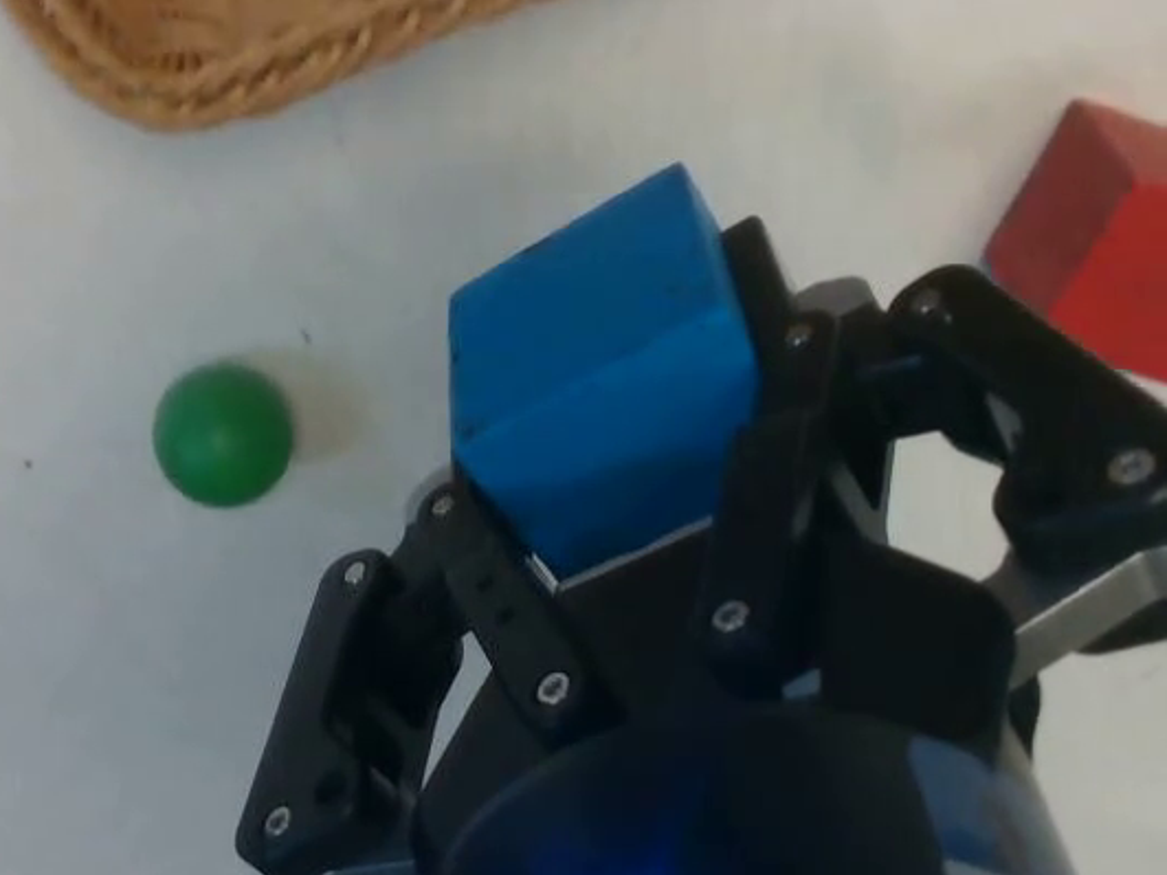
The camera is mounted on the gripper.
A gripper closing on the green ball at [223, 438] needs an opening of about 4.2 centimeters.
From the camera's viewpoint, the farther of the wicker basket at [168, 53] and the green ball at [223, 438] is the green ball.
